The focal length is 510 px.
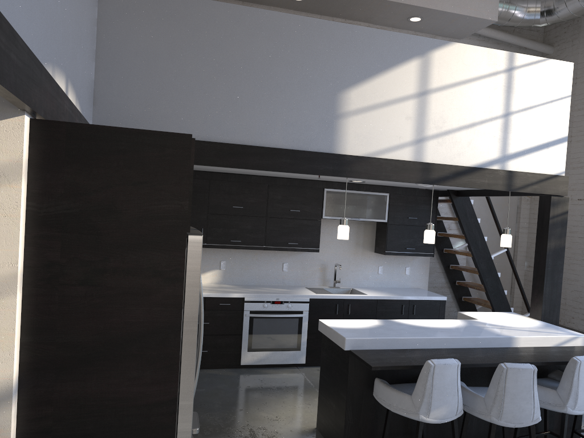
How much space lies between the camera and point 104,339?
6.72 feet

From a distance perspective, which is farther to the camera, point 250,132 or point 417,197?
point 417,197

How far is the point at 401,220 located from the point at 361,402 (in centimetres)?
332

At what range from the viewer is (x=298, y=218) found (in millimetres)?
6335

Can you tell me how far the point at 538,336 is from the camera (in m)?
4.28

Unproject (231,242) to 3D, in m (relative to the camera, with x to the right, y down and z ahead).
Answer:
(-0.73, 0.18, 6.12)

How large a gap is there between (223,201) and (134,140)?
159 inches

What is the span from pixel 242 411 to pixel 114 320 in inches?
116

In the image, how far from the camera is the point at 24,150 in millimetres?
1884

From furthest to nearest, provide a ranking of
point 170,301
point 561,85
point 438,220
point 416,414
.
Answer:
point 438,220 > point 561,85 > point 416,414 > point 170,301

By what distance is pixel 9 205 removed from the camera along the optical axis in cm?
186

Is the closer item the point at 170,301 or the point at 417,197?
the point at 170,301

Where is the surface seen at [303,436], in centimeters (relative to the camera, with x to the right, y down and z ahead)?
(10, 176, 425)

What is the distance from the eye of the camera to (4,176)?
72.9 inches

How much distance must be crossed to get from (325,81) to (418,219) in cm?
311

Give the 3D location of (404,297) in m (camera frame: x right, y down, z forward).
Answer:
(1.43, 0.90, 6.41)

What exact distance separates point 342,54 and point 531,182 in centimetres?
220

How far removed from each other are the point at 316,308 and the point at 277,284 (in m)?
0.77

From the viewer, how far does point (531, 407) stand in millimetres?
3439

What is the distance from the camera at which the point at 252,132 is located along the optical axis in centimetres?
411

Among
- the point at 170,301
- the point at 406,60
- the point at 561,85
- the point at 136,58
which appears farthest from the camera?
the point at 561,85

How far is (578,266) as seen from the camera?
23.5 feet

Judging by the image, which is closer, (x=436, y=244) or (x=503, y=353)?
(x=503, y=353)
